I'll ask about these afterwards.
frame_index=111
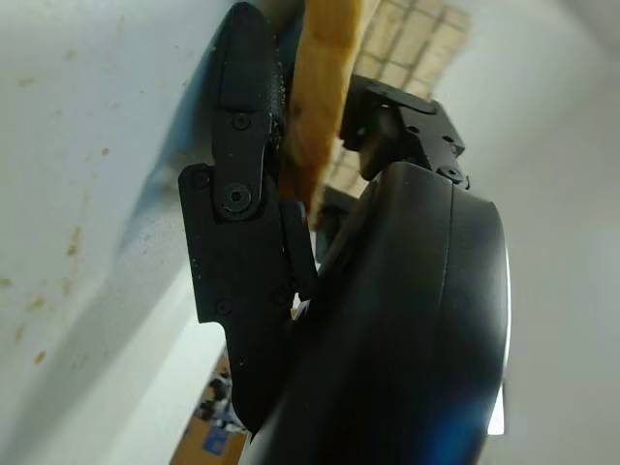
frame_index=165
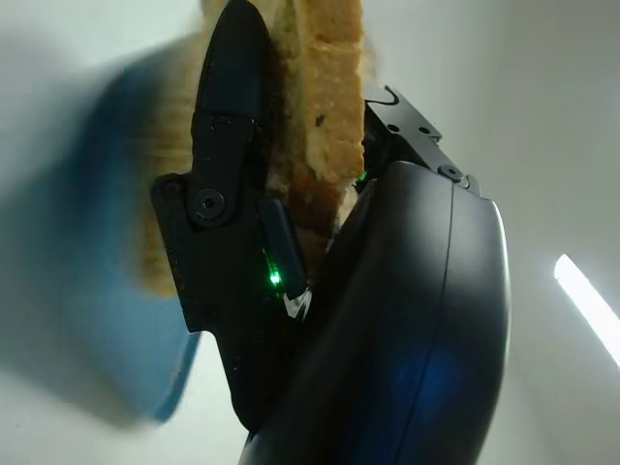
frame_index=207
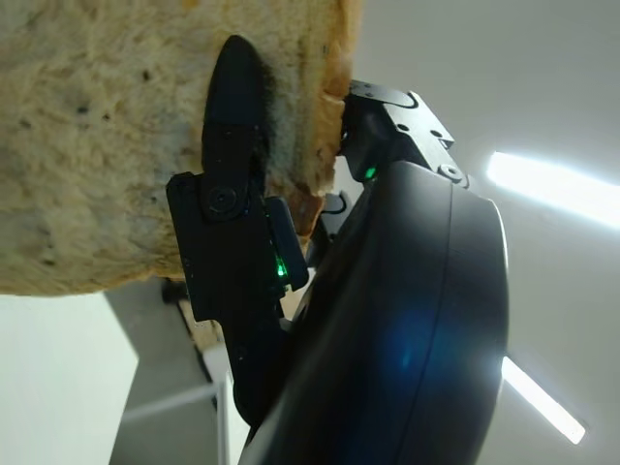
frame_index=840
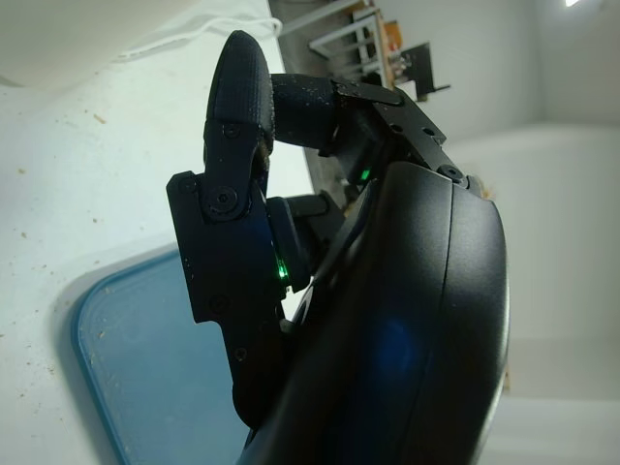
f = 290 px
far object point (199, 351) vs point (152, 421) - point (199, 351)
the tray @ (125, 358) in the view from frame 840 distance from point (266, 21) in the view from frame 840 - 0.568 metres
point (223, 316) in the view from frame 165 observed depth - 0.075 metres
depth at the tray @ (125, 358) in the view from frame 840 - 0.205 metres
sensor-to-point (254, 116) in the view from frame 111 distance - 0.080 metres
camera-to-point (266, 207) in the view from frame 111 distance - 0.079 metres
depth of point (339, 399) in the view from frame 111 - 0.057 metres
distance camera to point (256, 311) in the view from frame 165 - 0.075 metres
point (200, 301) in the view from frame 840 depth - 0.067 metres
